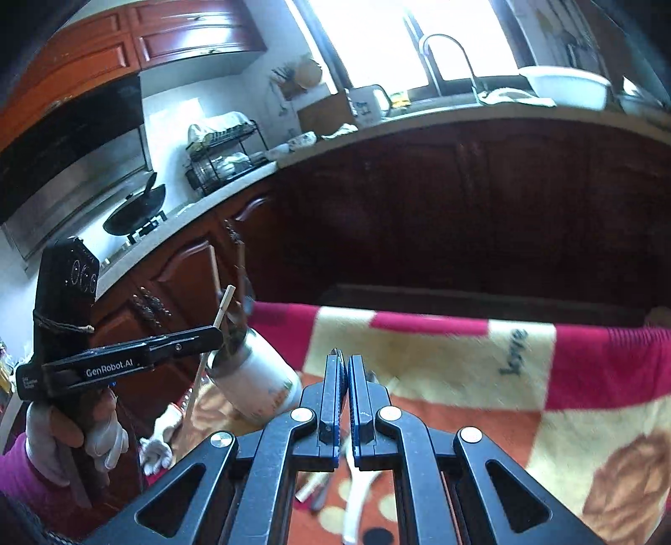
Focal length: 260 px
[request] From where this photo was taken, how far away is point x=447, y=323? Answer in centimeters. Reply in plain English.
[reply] Along the camera's viewing axis, point x=447, y=323 is 29.9 centimeters out.
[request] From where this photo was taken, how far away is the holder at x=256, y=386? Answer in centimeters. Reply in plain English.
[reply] Along the camera's viewing axis, the holder at x=256, y=386 is 29.9 centimeters out.
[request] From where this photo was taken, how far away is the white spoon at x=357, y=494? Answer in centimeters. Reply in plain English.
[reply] Along the camera's viewing axis, the white spoon at x=357, y=494 is 21.4 centimeters out.
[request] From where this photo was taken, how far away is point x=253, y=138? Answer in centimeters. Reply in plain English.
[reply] Along the camera's viewing axis, point x=253, y=138 is 135.1 centimeters out.
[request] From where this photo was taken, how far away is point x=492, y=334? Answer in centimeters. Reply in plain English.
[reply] Along the camera's viewing axis, point x=492, y=334 is 26.0 centimeters out.
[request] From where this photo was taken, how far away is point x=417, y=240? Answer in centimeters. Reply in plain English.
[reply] Along the camera's viewing axis, point x=417, y=240 is 97.9 centimeters out.
